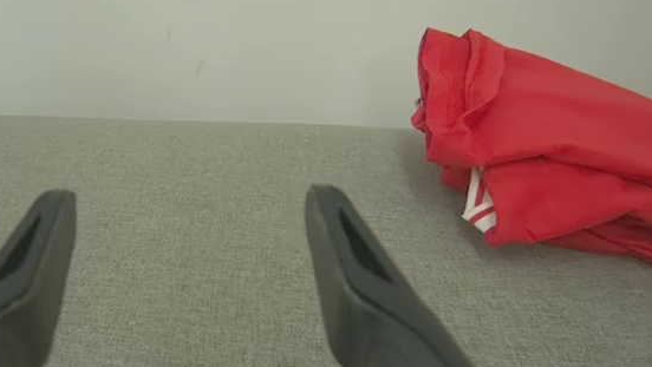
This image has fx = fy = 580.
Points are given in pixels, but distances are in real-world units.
Determine the distance from point x=56, y=59 to point x=637, y=72. -> 57.2 cm
What's the length of the vector from point x=351, y=238 to point x=227, y=270? -> 19.4 cm
Find the distance between point x=252, y=74 and point x=39, y=78. -> 22.7 cm
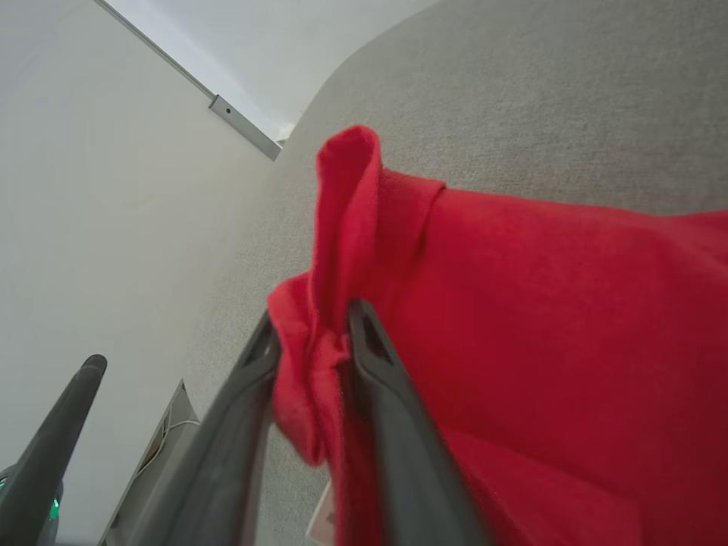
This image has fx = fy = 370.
Determine the distance from point x=435, y=171 to point x=144, y=133. -> 70.5 cm
What's the length of the vector from point x=221, y=340 to point x=502, y=164? -> 25.6 cm
Find the distance between point x=557, y=53 and point x=120, y=193. -> 74.2 cm
